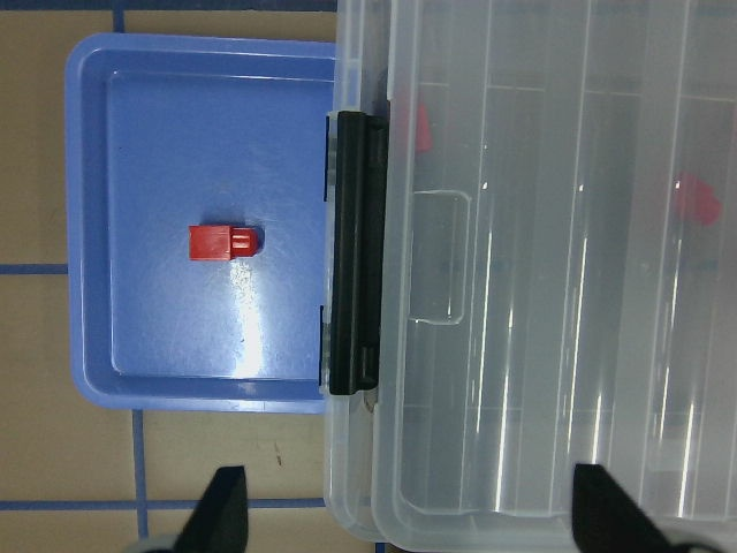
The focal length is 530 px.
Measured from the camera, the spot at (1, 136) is forty-nine centimetres away.
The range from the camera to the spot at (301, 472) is fifty-three centimetres.
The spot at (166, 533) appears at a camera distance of fifty-three centimetres.
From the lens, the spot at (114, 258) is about fifty centimetres away.
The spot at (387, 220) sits thirty-four centimetres from the camera.
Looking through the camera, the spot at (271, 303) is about fifty-one centimetres away.
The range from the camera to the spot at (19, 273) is fifty-one centimetres.
